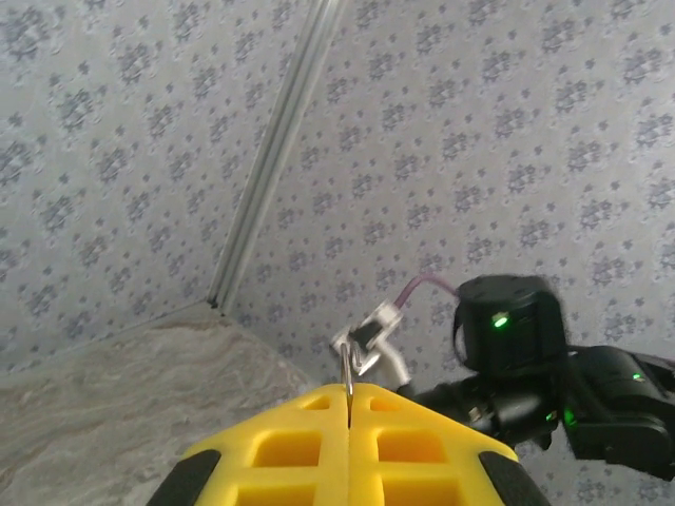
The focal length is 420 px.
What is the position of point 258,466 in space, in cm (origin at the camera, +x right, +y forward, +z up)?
(-1.3, 6.5, -3.4)

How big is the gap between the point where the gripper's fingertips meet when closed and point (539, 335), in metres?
0.235

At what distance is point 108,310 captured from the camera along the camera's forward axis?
65.8cm

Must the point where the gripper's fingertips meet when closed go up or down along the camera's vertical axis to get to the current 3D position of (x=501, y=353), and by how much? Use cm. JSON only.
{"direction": "down", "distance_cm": 3.4}

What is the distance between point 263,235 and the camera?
0.853m

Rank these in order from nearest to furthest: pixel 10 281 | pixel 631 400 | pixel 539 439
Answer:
pixel 631 400
pixel 539 439
pixel 10 281

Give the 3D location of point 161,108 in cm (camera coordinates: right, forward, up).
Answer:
(-24.1, 54.8, 19.4)

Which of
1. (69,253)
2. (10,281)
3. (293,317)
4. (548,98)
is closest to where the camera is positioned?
(10,281)

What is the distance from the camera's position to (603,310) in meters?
0.618

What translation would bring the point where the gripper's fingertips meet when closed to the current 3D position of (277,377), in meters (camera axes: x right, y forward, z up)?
(-0.118, 0.656, -0.190)

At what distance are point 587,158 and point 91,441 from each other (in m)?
0.767

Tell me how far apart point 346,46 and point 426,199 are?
0.299 m

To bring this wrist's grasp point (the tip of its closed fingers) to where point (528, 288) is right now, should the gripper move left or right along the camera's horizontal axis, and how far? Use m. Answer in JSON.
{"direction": "right", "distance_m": 0.128}

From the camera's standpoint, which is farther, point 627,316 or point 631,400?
point 627,316

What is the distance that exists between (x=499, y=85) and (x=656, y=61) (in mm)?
195

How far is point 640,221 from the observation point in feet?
1.901

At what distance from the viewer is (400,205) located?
0.723 m

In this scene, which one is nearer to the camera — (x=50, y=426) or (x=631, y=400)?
(x=631, y=400)

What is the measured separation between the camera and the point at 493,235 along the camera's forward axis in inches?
26.29

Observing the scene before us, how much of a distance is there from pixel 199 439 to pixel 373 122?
0.566m

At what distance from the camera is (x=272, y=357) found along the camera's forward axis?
791mm

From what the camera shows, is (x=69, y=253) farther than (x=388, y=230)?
No

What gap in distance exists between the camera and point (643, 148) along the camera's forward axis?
1.846ft

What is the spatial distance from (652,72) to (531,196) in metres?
0.216

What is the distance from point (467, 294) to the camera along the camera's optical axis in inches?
11.77

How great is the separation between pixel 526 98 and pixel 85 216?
2.101 ft

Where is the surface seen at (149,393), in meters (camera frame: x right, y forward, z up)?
(-0.284, 0.604, -0.206)
